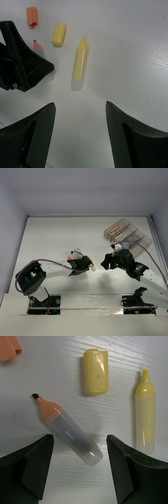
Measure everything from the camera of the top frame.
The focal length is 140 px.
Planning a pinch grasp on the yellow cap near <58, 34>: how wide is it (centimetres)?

2.4

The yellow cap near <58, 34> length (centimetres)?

4.7

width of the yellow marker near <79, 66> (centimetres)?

2.3

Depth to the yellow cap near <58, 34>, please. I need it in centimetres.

28.3

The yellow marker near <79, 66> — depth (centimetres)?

26.6

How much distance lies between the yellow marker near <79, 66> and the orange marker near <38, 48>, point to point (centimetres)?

10.8

